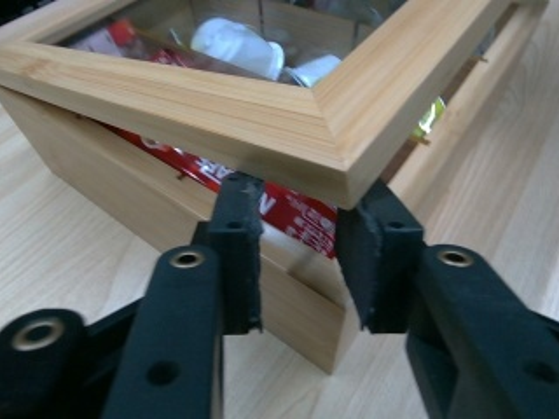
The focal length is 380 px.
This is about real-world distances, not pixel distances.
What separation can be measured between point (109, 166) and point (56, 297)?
0.283 ft

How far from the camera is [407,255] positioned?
0.077 m

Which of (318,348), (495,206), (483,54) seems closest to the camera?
(318,348)

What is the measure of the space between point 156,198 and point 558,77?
1.045 feet

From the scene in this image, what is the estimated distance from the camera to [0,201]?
0.806ft

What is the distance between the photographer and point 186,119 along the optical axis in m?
0.100

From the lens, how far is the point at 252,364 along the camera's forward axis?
0.574 ft

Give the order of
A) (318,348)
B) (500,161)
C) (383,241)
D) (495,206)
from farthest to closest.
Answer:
(500,161) > (495,206) > (318,348) > (383,241)

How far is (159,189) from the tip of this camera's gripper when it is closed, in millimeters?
60

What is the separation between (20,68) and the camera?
176 mm

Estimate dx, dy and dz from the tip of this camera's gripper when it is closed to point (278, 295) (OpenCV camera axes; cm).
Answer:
(-0.3, 3.7, 3.3)

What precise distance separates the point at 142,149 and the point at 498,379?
154 mm

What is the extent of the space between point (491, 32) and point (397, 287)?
0.189m

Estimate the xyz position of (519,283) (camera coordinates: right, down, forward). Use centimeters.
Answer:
(12.2, 3.8, 19.4)

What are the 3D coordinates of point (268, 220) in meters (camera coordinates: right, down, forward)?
(-0.004, 0.004, 0.144)

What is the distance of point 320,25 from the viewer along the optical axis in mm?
227

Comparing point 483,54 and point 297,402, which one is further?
point 483,54

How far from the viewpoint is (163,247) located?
0.201 m

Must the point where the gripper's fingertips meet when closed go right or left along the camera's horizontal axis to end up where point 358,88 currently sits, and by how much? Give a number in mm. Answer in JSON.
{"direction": "right", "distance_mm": 18}

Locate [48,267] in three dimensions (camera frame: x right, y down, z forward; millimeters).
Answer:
(-132, 33, 212)

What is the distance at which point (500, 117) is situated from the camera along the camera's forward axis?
27.0 cm

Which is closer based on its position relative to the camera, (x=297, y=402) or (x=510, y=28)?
(x=297, y=402)

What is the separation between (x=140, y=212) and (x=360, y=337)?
12.2cm

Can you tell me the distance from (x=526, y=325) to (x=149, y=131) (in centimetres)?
11.1

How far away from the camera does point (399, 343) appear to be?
7.02 inches

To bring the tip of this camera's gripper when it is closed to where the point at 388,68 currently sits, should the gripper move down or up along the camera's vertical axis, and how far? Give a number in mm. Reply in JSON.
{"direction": "up", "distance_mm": 35}

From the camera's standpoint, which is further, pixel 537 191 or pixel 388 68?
pixel 537 191
